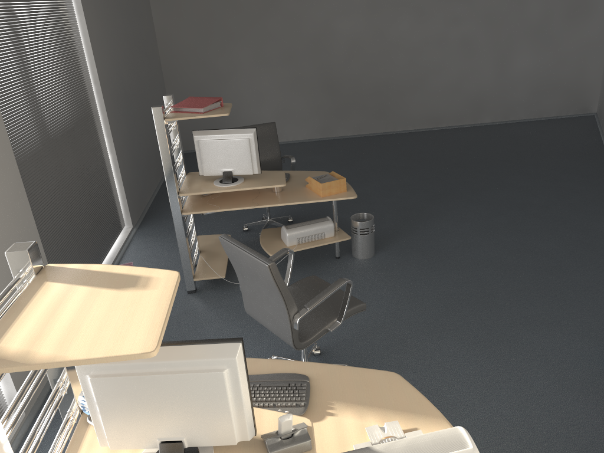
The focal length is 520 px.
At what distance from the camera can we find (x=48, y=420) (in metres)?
1.73

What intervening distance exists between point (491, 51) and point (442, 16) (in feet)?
3.19

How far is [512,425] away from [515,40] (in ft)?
23.0

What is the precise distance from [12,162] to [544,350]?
11.8 feet

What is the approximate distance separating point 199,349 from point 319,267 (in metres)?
3.13

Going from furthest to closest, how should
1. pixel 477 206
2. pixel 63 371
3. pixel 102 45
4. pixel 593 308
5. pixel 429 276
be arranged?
pixel 477 206 > pixel 102 45 > pixel 429 276 > pixel 593 308 > pixel 63 371

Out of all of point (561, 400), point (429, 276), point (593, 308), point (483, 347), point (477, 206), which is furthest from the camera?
point (477, 206)

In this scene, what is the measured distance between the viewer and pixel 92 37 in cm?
501

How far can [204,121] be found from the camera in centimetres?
837

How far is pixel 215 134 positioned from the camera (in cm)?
409

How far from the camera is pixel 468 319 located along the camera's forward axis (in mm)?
3762

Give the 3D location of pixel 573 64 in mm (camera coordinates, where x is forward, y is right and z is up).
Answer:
(8388, 4346, 2596)

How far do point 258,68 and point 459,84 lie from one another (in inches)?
126

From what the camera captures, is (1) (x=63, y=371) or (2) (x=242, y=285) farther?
(2) (x=242, y=285)

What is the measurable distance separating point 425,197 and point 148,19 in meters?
4.68

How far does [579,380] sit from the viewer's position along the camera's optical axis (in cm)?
312

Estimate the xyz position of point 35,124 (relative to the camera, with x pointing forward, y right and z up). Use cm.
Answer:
(379, -193, 74)

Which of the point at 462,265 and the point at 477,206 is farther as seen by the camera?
the point at 477,206

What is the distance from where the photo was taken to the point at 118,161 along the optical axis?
17.8 feet

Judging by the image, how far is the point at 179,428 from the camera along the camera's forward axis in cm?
163

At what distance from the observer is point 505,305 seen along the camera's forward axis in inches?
153

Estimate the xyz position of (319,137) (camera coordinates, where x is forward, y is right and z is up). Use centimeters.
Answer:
(861, 30, 146)
